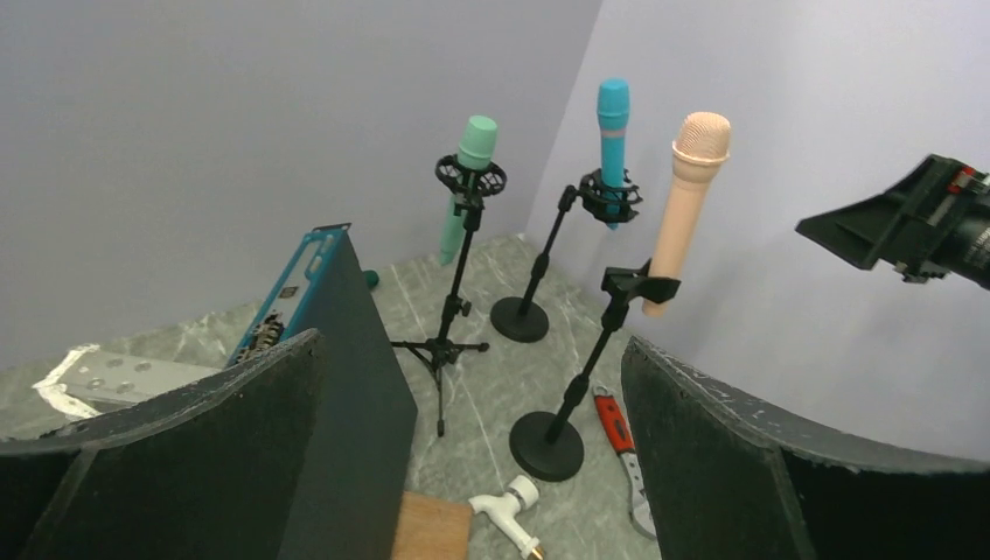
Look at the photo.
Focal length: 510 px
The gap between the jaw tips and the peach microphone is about 16 inches.
